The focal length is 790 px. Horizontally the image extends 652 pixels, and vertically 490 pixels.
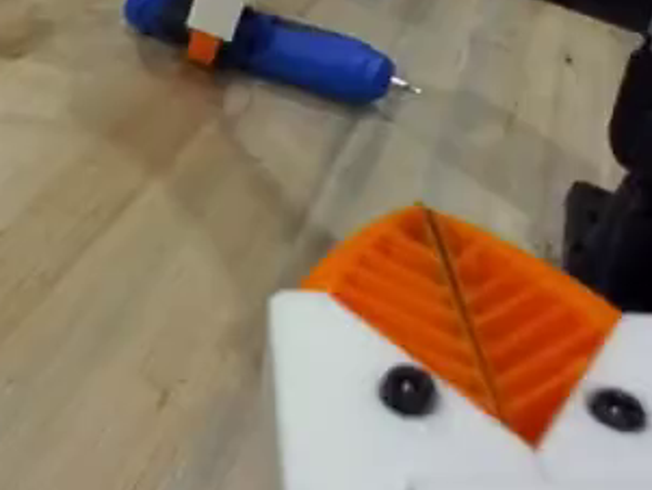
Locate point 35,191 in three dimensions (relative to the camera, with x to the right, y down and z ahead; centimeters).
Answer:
(-15.9, -2.9, 41.8)

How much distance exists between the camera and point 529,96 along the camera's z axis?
0.69m

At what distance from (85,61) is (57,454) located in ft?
1.05

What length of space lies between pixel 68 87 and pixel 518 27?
0.49 m

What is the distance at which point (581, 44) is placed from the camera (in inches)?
32.54

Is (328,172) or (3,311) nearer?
(3,311)

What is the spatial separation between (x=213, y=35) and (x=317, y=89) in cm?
8.7

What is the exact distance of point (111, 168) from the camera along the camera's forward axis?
0.45m

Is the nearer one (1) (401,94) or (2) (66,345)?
(2) (66,345)

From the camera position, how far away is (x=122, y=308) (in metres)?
0.37

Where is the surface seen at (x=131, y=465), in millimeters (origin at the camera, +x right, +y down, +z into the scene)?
(-78, 88, 313)

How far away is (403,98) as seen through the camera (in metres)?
0.62

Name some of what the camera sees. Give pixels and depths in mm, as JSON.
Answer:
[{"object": "screwdriver", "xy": [274, 42], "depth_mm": 563}]

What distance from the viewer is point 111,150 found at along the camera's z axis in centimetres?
46.5

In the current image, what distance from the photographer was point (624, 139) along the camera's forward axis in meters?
0.44

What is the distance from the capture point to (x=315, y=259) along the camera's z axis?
1.458ft

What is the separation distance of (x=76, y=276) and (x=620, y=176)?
1.394 ft

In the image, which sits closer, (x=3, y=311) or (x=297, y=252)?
(x=3, y=311)
